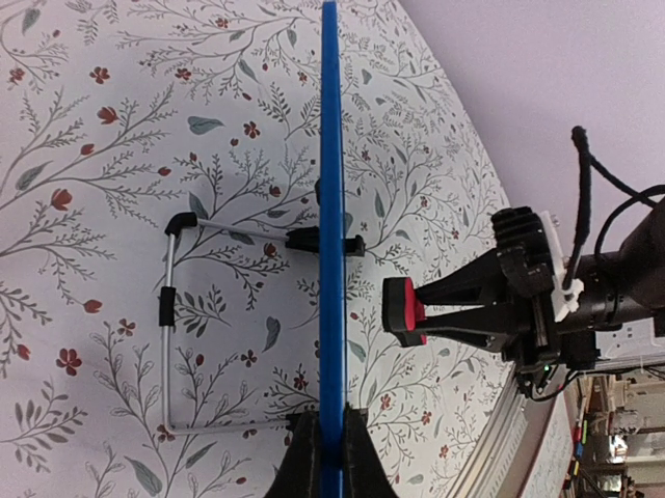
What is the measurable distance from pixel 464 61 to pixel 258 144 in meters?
0.552

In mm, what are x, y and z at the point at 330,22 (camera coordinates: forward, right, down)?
(121, 1, -88)

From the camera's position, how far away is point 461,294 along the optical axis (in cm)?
25.4

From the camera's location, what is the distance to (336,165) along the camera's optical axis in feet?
0.317

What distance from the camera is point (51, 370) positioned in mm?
161

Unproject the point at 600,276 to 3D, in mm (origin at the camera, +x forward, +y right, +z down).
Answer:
(197, 188, 22)

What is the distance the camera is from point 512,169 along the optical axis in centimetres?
66.4

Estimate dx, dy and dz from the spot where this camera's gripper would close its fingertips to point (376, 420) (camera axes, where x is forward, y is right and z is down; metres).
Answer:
(0.217, 0.045, 0.118)

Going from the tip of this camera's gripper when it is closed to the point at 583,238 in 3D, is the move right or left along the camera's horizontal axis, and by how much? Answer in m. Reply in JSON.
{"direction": "right", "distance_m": 0.120}

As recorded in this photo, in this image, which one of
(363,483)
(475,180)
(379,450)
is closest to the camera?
(363,483)

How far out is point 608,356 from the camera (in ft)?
1.612

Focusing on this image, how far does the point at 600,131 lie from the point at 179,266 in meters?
0.712

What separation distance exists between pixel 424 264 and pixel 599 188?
463 millimetres

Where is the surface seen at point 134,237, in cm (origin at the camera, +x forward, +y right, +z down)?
(21.8, -13.3, -0.5)

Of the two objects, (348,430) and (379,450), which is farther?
(379,450)

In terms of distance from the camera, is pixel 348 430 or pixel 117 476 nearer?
pixel 348 430

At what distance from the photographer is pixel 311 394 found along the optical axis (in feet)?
0.902

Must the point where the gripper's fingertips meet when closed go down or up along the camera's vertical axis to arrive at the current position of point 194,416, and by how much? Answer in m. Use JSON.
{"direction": "down", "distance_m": 0.067}

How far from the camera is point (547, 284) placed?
164 millimetres

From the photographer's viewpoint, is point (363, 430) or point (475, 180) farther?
point (475, 180)

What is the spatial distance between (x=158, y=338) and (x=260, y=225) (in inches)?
4.76

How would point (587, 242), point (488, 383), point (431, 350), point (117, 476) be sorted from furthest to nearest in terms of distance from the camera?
1. point (587, 242)
2. point (488, 383)
3. point (431, 350)
4. point (117, 476)

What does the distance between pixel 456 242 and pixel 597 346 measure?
0.390 m

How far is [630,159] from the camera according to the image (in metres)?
0.489

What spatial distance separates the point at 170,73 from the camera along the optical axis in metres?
0.259

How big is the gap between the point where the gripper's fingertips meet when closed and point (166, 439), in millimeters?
169

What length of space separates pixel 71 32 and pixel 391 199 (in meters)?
0.368
